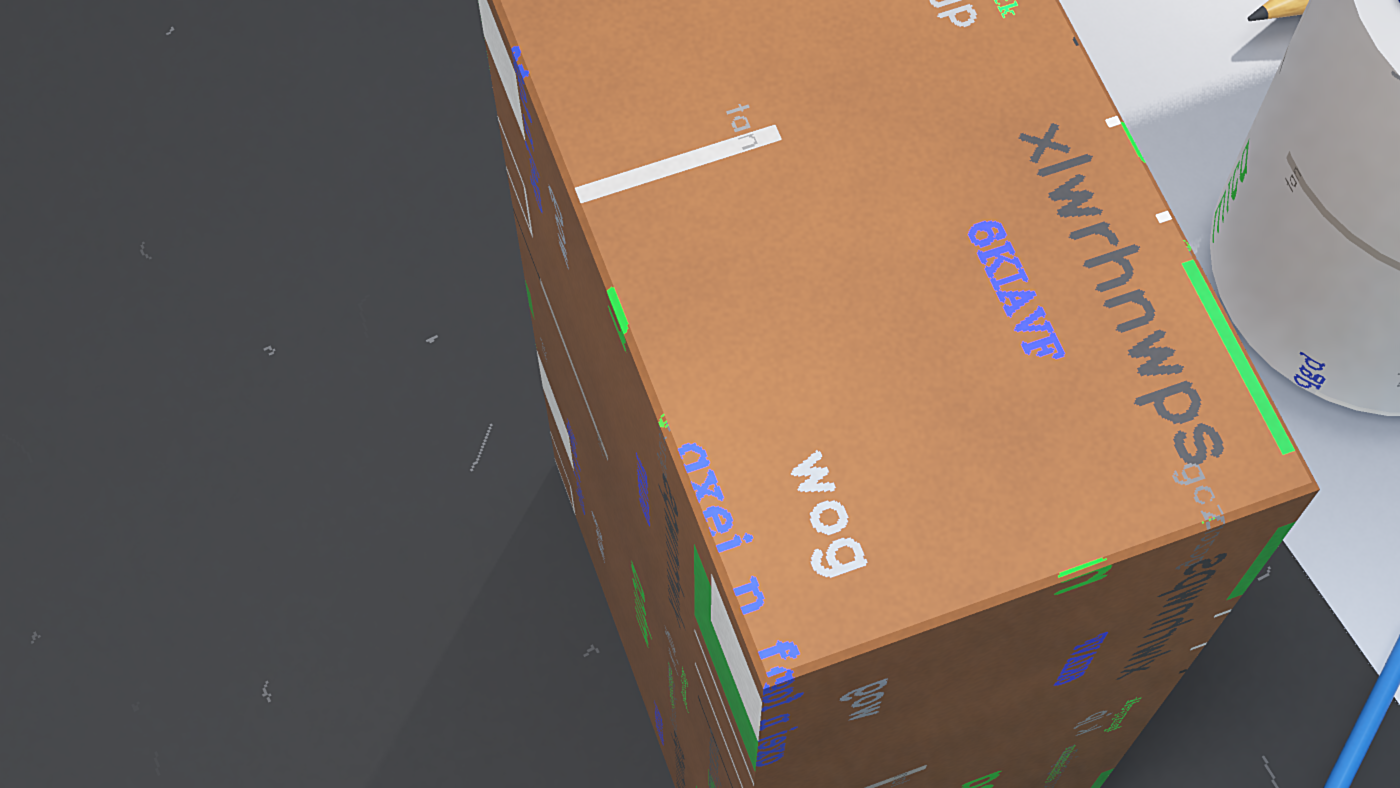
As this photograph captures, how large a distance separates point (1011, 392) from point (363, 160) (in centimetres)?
23.2

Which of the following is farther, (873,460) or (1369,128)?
(1369,128)

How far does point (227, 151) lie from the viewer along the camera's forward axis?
0.422 meters

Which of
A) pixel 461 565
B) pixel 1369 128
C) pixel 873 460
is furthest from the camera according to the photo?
pixel 461 565

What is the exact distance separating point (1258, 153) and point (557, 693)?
161mm

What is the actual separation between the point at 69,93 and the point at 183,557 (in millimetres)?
109

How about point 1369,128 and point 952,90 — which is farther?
point 1369,128

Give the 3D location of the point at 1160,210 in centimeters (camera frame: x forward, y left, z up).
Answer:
(22.8, -5.2, 2.1)

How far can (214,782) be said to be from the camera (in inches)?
14.44

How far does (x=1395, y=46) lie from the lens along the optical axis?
0.311 metres

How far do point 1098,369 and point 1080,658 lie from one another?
4.3cm

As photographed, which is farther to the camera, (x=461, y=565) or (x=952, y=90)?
(x=461, y=565)

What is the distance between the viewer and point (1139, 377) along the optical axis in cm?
22.0

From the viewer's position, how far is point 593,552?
37.3 cm

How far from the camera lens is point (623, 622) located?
358 mm

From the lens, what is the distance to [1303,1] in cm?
42.8

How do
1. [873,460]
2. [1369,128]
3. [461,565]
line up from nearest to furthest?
[873,460] < [1369,128] < [461,565]

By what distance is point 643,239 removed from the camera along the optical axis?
0.744 ft

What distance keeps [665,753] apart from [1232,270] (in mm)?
142

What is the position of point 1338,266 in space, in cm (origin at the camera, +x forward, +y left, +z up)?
(35.5, -11.1, 2.2)

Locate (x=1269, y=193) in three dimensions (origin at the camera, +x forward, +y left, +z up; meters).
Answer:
(0.365, -0.102, 0.036)

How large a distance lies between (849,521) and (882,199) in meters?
0.039

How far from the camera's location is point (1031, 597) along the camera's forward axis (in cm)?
21.2
